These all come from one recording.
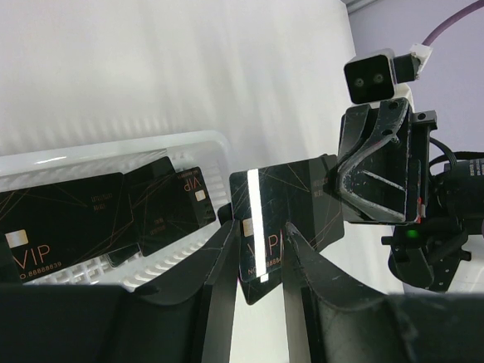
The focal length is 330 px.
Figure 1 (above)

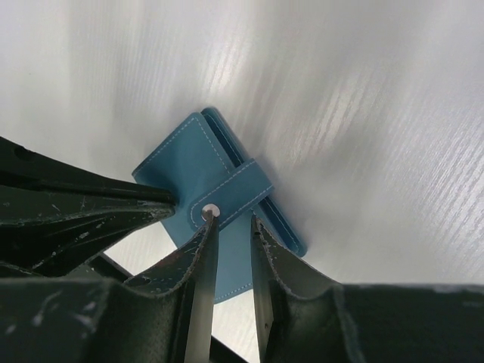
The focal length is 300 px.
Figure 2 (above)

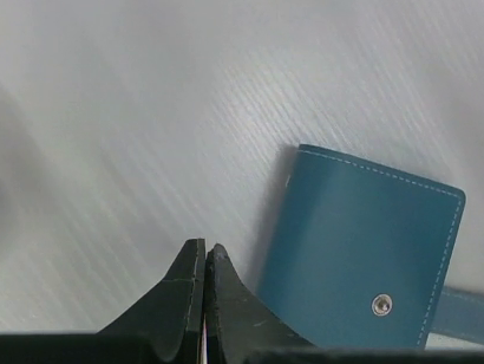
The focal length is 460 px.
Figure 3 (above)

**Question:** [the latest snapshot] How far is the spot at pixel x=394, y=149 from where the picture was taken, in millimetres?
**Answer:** 200 mm

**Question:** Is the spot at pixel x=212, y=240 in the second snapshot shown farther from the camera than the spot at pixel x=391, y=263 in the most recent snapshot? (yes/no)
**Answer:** No

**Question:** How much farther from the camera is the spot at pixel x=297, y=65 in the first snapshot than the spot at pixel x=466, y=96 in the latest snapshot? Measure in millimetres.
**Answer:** 301 mm

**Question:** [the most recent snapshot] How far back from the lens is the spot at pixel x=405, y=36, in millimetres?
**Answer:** 198 mm

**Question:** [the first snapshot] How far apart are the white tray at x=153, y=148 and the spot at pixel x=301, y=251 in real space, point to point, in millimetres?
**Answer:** 158 mm

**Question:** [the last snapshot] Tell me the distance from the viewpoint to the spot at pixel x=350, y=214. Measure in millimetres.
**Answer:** 185 mm

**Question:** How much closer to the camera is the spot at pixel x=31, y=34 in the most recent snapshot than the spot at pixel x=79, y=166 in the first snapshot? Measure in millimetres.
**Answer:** 57 mm

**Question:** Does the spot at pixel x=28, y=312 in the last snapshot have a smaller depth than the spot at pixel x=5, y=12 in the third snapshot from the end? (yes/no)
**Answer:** Yes

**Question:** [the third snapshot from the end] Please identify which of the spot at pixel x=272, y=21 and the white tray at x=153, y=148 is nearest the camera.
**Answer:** The white tray at x=153, y=148

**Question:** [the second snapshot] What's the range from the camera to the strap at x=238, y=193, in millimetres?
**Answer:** 159 mm

